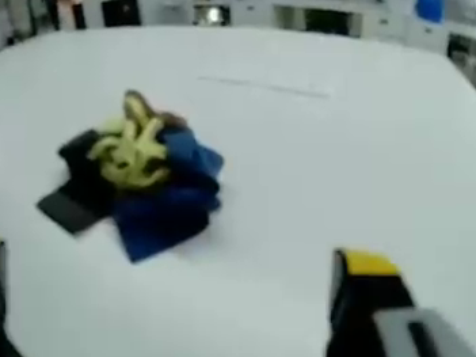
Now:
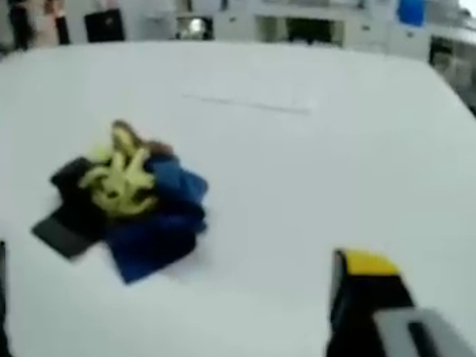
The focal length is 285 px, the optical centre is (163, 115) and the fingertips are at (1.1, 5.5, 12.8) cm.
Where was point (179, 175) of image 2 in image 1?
[193, 147]
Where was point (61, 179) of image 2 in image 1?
[69, 152]
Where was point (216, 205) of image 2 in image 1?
[231, 182]
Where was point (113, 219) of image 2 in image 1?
[121, 191]
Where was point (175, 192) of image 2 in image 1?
[188, 163]
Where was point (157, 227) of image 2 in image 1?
[168, 201]
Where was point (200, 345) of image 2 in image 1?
[208, 331]
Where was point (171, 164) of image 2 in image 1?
[184, 136]
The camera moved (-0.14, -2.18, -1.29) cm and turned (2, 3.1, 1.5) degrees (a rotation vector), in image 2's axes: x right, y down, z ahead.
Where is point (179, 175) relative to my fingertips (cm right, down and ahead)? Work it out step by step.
In image 1: (193, 147)
Lens distortion: small
With the camera's turn undone = (193, 147) rotated by (-2, -3.1, -1.5) degrees = (179, 156)
Parallax in y = 156 - 175 = -19 px
Pixels from centre = 156 - 115 = 41 px
Depth = (focal length * move down - pixels from centre * move ahead) / parallax = (285 * (-2.18) - 41 * (-1.29)) / (-19) = (-621.3 - (-52.89)) / (-19) = -568.41 / (-19) = 29.9 cm
Right of the camera = (x - centre x) * depth / focal length = (179 - 163) * 29.9 / 285 = 1.7 cm
Down from the camera = (y - centre y) * depth / focal length = (175 - 115) * 29.9 / 285 = 6.3 cm
From the fingertips = (right, down, depth) - fingertips = (1.7, 6.3, 29.9) - (1.1, 5.5, 12.8) = (0.6, 0.8, 17.1) cm
Between the fingers? no
